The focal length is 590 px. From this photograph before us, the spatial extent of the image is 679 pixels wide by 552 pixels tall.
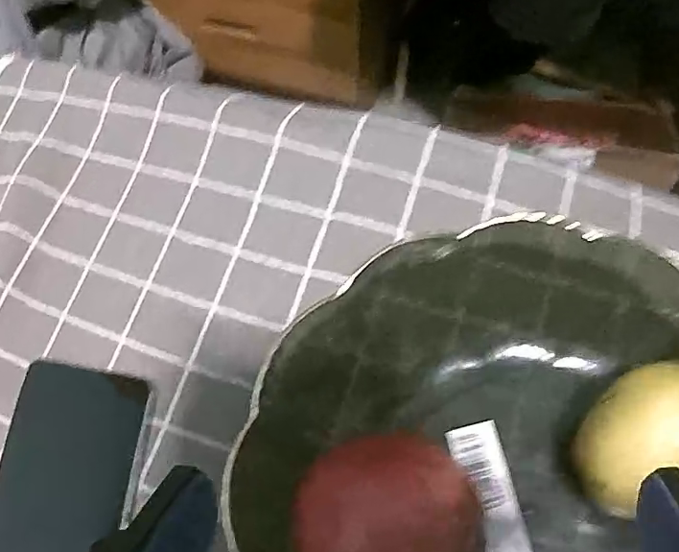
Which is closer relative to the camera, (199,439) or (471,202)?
(199,439)

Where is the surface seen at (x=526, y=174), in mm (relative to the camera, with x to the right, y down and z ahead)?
(100, -56, 305)

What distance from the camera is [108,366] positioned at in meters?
0.280

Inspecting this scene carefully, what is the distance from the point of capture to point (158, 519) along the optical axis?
0.087 metres

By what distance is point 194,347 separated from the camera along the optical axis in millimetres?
285

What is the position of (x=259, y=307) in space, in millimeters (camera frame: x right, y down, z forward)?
(-40, 15, 292)

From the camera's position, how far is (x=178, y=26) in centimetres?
77.1

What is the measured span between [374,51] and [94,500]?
0.656 meters

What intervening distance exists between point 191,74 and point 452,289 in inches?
25.08

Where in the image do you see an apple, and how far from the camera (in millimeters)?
[381,526], 180 millimeters

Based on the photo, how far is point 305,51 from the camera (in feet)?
2.413

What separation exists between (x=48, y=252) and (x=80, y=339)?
0.059 m

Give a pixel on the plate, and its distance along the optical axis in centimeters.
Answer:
(524,276), 27.4 centimeters

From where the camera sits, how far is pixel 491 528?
234 mm

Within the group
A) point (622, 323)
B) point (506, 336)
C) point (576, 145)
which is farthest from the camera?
point (576, 145)

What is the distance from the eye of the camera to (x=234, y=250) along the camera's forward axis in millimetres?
305

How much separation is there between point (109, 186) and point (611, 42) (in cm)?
73.1

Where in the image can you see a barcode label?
(489,497)

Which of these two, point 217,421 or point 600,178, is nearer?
point 217,421

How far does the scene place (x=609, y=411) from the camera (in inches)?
8.21

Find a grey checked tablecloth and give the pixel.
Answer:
(160, 237)
